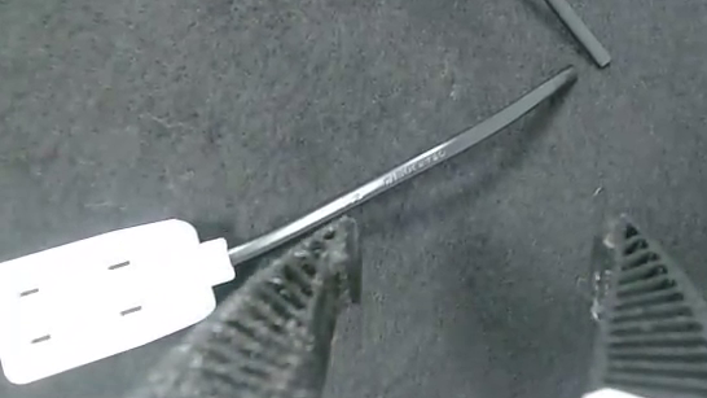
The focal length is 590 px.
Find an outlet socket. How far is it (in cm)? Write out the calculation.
Position in the image: (105, 297)
Edge pixels: (94, 237), (126, 351)
Span in pixels = √((126 − 94)² + (351 − 237)²) = 118 px
Physical span ≈ 3.0 cm
Distance from the camera = focal length × physical span ÷ span in pixels = 590 × 3.0 ÷ 118 = 15.0 cm
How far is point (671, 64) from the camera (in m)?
0.200
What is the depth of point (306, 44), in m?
0.186
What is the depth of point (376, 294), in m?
0.175
